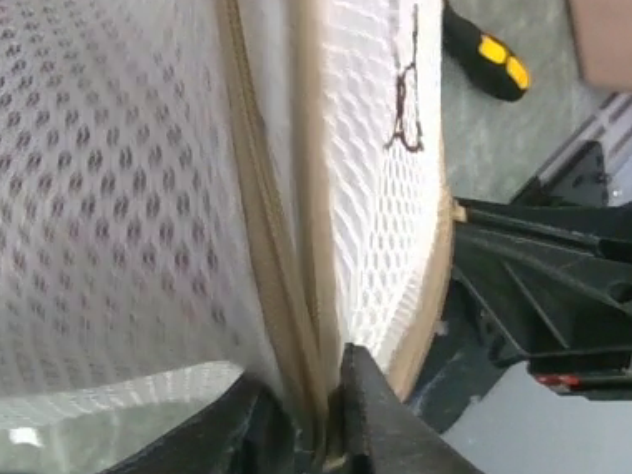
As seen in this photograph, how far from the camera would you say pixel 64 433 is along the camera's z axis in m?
0.328

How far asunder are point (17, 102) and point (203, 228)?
0.044 metres

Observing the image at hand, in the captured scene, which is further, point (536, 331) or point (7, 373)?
point (536, 331)

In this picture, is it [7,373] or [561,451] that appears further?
[561,451]

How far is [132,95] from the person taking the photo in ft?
0.459

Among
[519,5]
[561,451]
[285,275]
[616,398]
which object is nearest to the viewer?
[285,275]

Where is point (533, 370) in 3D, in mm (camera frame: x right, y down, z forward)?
(92, 56, 297)

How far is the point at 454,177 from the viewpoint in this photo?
0.486 meters

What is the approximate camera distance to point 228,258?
0.131 m

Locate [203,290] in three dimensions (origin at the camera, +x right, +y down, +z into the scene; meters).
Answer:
(-0.020, 0.010, 0.133)

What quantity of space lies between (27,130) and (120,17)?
30 millimetres

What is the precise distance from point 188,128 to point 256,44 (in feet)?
0.066

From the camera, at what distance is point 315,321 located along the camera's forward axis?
0.131 metres

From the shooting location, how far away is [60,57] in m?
0.143

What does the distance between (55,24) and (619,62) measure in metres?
0.476

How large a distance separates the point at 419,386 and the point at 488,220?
0.250 metres

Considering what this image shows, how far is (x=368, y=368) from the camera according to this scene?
12.3cm

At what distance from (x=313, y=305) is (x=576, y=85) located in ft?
1.638

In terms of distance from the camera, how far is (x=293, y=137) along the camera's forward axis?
0.135 m

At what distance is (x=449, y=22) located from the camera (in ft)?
1.414

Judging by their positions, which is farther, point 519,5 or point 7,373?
point 519,5

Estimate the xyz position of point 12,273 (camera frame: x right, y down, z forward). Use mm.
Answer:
(-57, 7, 137)

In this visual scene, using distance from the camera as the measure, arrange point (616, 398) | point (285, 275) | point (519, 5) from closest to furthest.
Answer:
1. point (285, 275)
2. point (616, 398)
3. point (519, 5)
